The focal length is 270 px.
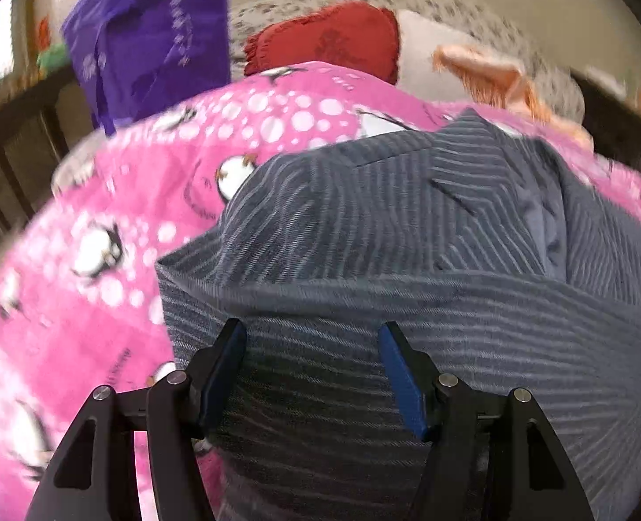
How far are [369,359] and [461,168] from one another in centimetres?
12.8

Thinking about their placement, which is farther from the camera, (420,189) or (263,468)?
(420,189)

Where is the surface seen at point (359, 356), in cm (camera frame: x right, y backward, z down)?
(1.7, -10.9, 4.0)

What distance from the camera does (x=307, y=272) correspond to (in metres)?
0.118

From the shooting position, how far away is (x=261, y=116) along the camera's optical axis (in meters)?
0.185

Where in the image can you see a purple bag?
[152,48]

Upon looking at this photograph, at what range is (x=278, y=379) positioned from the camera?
10.3 cm

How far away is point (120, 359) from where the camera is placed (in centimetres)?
10.2

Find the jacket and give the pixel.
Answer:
[402,238]

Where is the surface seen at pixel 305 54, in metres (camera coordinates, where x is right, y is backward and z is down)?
(-0.031, -0.521, -0.501)

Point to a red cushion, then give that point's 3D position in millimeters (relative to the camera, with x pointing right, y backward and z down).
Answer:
(332, 40), at (35, -508, -543)

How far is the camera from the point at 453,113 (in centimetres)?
25.8

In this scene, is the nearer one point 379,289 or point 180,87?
point 379,289

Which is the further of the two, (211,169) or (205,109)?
(205,109)

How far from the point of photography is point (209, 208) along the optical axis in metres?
0.160

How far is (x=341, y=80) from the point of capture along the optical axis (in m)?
0.205

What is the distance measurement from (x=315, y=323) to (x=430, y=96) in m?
0.648

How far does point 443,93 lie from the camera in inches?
20.01

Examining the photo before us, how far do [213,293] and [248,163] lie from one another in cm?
10.3

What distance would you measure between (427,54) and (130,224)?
696mm
